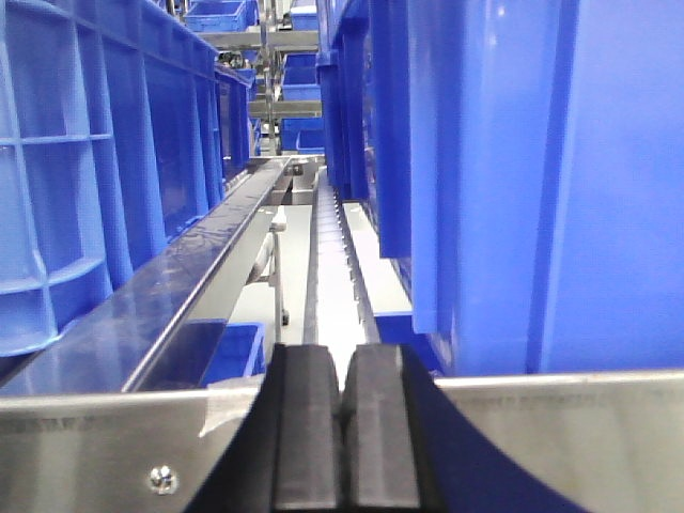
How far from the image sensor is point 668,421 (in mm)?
188

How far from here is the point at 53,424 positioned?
0.183 meters

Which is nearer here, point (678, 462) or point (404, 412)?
point (404, 412)

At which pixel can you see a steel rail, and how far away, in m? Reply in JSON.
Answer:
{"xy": [556, 438], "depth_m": 0.186}

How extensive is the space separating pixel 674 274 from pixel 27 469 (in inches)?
8.90

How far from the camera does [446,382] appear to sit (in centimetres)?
17.8

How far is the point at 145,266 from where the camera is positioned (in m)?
0.315

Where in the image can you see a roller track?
[331, 258]

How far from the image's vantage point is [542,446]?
7.21 inches

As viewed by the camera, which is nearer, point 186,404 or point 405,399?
point 405,399

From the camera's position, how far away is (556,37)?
0.159 metres

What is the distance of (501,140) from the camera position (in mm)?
166

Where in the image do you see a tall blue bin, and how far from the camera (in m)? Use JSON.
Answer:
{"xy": [556, 182], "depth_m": 0.167}

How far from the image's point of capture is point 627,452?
0.617 feet

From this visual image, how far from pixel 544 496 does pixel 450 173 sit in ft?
0.435

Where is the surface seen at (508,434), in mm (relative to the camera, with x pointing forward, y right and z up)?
(183, 58, -67)

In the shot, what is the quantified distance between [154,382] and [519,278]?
14.4 centimetres

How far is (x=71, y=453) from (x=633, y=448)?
0.194 metres

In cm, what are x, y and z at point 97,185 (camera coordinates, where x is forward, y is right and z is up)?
(25.2, -11.5, 2.5)

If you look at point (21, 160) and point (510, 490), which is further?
point (21, 160)
